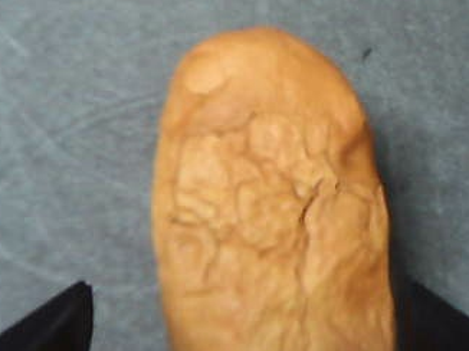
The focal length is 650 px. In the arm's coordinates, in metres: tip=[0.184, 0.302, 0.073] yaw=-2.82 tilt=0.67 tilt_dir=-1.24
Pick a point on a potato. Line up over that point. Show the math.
Potato: at (276, 251)
Where the gripper would land: (248, 301)
Gap right in the image ≈ 0.005 m
Gap up in the image ≈ 0.009 m
Image right, in the arm's axes = (cos(yaw), sin(yaw)) = (cos(-2.82), sin(-2.82)) = (-0.949, -0.316)
Image up, in the arm's axes = (-sin(yaw), cos(yaw)) = (0.316, -0.949)
Move = gap right × image right + gap up × image up = 0.005 × (-0.949, -0.316) + 0.009 × (0.316, -0.949) = (-0.002, -0.010) m
Goal = tip + move = (0.184, 0.302) + (-0.002, -0.010) = (0.182, 0.292) m
Distance to move = √((-0.002)² + (-0.010)²) = 0.010 m
Lined up before moving (within 0.02 m)? 0.010 < 0.02, so yes
